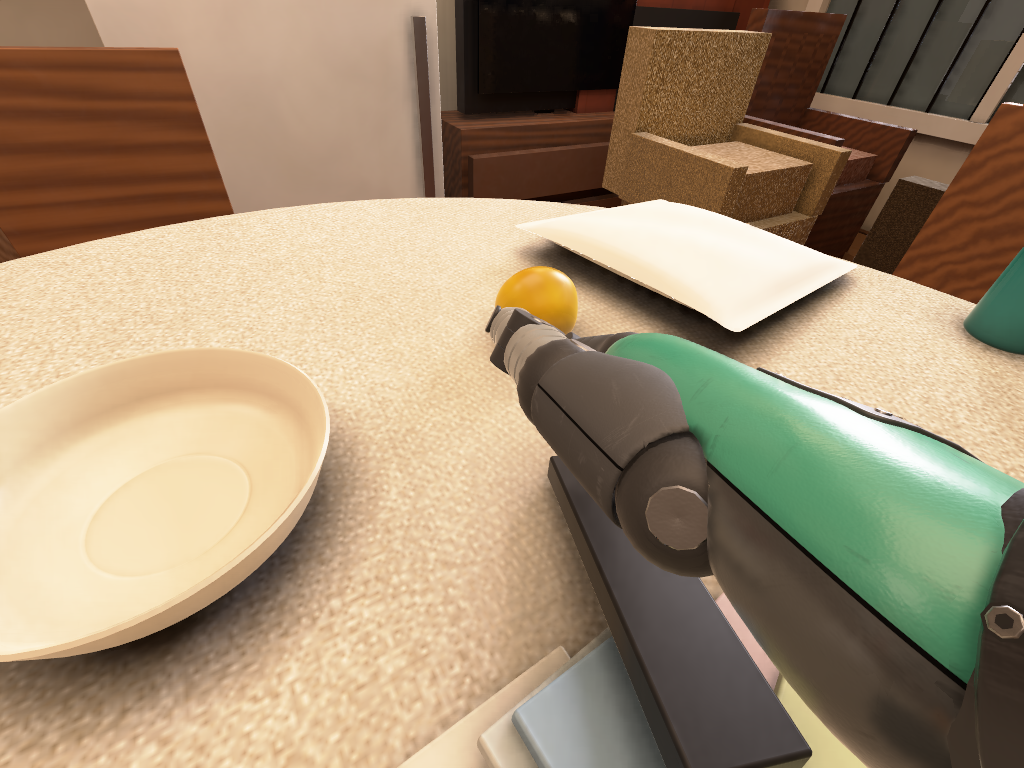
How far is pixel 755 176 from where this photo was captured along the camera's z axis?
1.54m

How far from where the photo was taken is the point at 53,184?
89.2cm

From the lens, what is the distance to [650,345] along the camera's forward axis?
13.3 centimetres

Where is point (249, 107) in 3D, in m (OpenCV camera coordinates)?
(-0.734, -0.773, 1.284)

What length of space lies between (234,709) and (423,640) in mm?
87

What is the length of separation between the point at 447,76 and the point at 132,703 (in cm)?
256.0

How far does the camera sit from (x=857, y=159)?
6.624 feet

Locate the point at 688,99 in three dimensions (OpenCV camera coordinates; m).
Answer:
(0.658, -1.061, 1.712)

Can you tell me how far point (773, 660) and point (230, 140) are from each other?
65.50 inches

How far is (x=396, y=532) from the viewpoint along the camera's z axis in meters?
0.28

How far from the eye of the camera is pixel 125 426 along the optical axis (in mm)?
309

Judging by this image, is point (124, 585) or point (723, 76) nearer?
point (124, 585)

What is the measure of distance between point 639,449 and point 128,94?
1.22 m

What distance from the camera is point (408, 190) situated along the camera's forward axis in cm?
164.2

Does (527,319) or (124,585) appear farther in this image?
(124,585)

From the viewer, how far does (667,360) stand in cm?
12.0

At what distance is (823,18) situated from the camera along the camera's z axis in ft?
6.65

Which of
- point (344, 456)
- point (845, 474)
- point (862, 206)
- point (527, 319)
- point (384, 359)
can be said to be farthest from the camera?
point (862, 206)

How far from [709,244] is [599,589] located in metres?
0.42

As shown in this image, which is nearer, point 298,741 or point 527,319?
point 527,319

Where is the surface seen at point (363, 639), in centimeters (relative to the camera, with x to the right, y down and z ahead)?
(-7.6, 13.0, 23.4)

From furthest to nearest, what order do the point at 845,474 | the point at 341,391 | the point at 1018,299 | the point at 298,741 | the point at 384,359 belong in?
1. the point at 1018,299
2. the point at 384,359
3. the point at 341,391
4. the point at 298,741
5. the point at 845,474

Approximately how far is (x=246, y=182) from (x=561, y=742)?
1.64 meters
